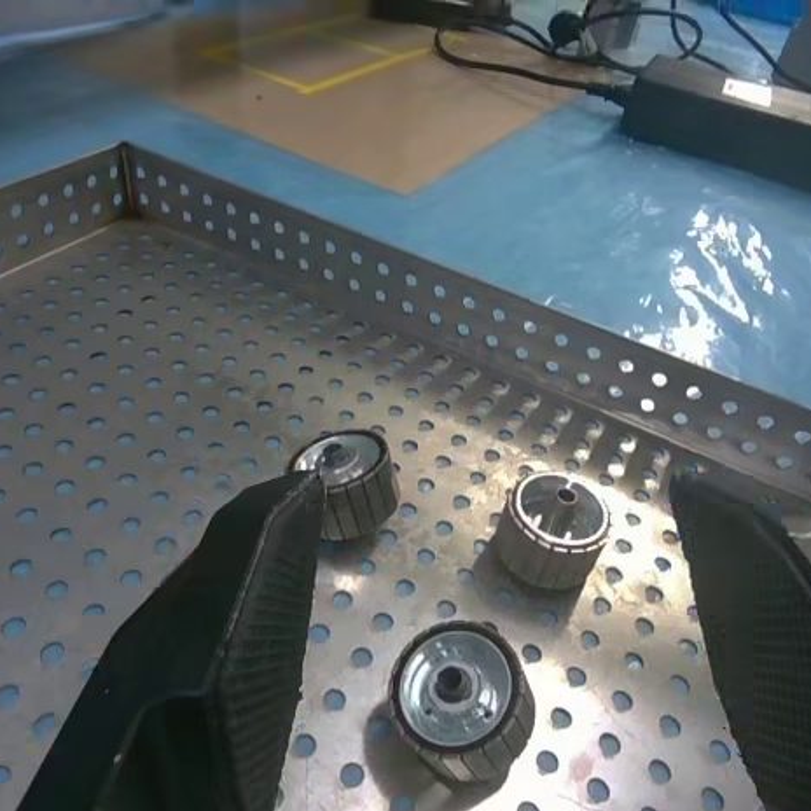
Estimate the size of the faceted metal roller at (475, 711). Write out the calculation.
Real size ≈ 3.9 cm
Opposite edges: (408, 644), (518, 754)
Size in the image = √((518 - 408)² + (754 - 644)²) = 156 px
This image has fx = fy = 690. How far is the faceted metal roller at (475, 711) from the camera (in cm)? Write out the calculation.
Depth = focal length × real size / size in the image = 690 × 3.9 / 156 = 17.2 cm
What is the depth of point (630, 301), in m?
0.384
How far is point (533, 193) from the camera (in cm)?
48.0
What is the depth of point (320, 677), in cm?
19.5
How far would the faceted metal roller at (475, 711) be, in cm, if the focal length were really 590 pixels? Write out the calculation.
Depth = focal length × real size / size in the image = 590 × 3.9 / 156 = 14.8 cm
